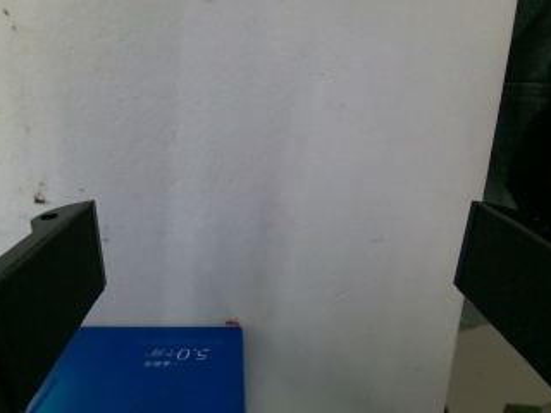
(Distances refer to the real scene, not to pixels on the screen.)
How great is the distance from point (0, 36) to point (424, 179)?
24.2 cm

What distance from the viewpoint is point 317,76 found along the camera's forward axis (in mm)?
203

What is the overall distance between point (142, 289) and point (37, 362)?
15.8 centimetres

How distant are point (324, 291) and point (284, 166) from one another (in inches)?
3.23

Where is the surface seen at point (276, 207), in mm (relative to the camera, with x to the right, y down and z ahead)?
(0, 1, 218)

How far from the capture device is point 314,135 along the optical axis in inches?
8.28

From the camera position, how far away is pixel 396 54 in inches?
8.08

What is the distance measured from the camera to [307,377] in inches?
9.72

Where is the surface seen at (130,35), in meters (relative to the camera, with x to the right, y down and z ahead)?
(-0.075, -0.089, 0.187)

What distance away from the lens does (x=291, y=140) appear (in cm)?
21.0

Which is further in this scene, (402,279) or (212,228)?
(402,279)

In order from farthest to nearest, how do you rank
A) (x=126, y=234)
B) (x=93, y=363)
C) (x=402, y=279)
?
(x=402, y=279), (x=126, y=234), (x=93, y=363)

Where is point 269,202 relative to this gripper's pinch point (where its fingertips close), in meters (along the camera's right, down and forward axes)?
(-0.004, -0.010, 0.102)

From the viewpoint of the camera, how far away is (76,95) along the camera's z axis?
0.626ft

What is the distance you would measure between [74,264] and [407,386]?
0.800 ft

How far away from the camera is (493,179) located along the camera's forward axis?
349 millimetres

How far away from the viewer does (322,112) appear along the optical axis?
208 millimetres

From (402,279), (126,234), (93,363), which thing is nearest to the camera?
(93,363)

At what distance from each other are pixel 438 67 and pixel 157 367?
0.219m

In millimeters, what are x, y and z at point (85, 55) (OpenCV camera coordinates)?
(-99, -79, 187)

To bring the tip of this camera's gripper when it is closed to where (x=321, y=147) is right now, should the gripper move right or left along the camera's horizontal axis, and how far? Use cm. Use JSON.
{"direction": "right", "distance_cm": 2.5}

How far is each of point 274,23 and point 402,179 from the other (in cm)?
11.2

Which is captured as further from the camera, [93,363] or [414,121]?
[414,121]

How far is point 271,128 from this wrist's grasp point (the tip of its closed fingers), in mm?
106

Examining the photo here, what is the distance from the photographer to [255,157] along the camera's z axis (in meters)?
0.210

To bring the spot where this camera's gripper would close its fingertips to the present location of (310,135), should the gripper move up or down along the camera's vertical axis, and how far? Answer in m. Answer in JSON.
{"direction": "up", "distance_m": 0.047}

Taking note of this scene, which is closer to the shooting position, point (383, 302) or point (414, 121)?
point (414, 121)
